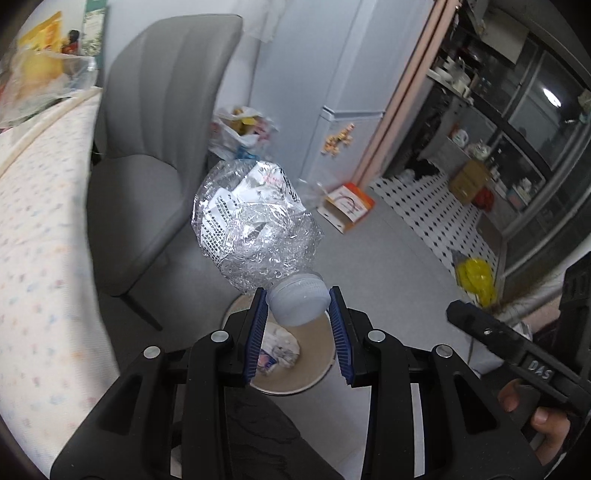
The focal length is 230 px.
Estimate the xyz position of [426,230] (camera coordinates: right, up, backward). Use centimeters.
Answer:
(93.3, 6.7, -144.4)

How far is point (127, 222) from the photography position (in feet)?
1.50

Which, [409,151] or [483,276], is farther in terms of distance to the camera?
[409,151]

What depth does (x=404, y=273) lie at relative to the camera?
115.8 centimetres

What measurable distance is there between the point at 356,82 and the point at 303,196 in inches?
19.80

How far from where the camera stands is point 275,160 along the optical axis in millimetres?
1113

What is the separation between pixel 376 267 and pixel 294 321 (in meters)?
1.11

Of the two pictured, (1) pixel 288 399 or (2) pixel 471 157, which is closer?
(1) pixel 288 399

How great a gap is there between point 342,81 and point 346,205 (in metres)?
0.65

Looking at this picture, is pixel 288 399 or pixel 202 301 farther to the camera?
pixel 202 301

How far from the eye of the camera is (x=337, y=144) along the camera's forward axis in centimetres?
92.0

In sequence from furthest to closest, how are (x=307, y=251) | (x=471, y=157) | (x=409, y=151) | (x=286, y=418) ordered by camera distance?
(x=471, y=157) > (x=409, y=151) > (x=286, y=418) > (x=307, y=251)

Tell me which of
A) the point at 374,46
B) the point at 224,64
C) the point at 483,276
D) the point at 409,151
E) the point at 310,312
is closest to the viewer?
the point at 310,312

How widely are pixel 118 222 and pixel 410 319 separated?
4.043ft

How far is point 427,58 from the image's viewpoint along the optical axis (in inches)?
26.16

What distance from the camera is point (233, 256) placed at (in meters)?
0.12

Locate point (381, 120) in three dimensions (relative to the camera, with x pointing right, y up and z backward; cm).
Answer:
(44.1, 60.8, -100.5)

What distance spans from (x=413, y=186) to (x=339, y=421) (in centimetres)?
179.2

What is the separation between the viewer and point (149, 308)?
0.74m

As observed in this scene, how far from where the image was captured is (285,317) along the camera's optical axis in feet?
0.34

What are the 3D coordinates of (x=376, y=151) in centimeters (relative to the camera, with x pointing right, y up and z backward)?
(45.0, 48.8, -115.2)

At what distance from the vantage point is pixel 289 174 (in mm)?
1079

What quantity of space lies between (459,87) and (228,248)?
2174 millimetres
